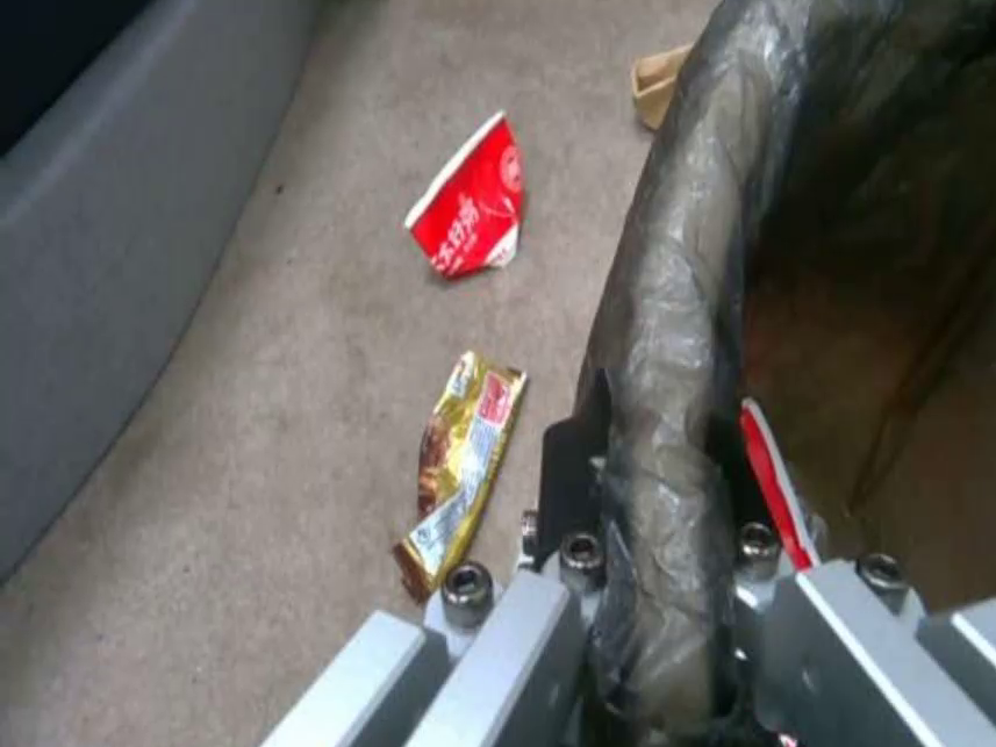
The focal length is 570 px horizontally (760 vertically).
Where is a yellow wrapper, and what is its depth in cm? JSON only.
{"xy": [466, 433], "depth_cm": 51.4}
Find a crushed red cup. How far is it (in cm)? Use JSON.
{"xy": [463, 221], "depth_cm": 62.5}
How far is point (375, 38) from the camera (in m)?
0.922
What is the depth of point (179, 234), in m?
0.586
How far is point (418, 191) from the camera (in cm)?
72.3
